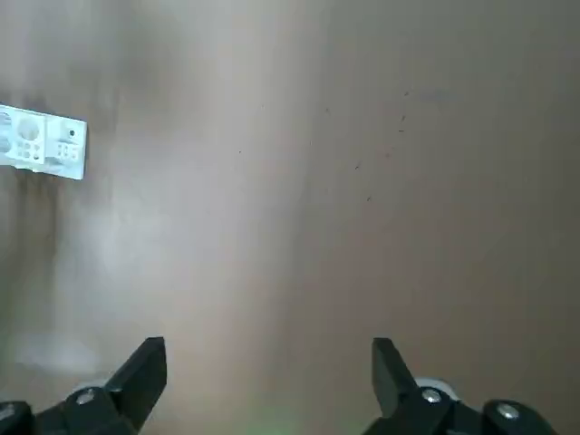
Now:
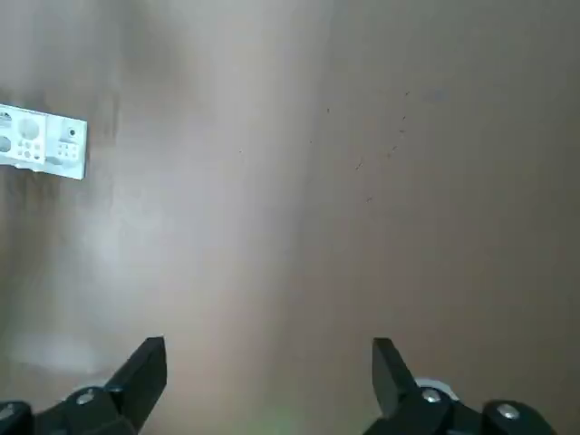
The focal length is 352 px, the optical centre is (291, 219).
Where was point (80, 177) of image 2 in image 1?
[79, 177]
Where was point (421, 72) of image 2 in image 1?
[421, 71]
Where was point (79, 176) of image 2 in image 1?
[78, 176]
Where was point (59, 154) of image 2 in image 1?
[58, 154]
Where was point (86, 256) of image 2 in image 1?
[86, 256]
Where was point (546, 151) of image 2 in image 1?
[546, 151]
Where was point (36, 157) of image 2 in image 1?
[36, 157]
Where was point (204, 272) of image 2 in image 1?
[204, 272]
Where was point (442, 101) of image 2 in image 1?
[442, 101]
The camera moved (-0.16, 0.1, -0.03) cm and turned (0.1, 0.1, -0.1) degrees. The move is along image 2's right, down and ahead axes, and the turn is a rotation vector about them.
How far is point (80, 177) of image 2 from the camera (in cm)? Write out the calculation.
Same point in image 1: (79, 177)
Lens distortion: small
With the camera's turn undone = (79, 177) rotated by (-0.1, -0.1, 0.1) degrees = (78, 177)
Shift in x = 78 − 80 = -2 px, too small to triangulate
Depth by eye ≈ 60.3 cm
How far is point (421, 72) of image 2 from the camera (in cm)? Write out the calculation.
Same point in image 1: (421, 71)
Lens distortion: small
With the camera's turn undone = (421, 71) rotated by (-0.1, -0.1, 0.1) degrees = (420, 72)
Shift in x = 420 − 421 = -1 px, too small to triangulate
Depth by eye ≈ 53.4 cm
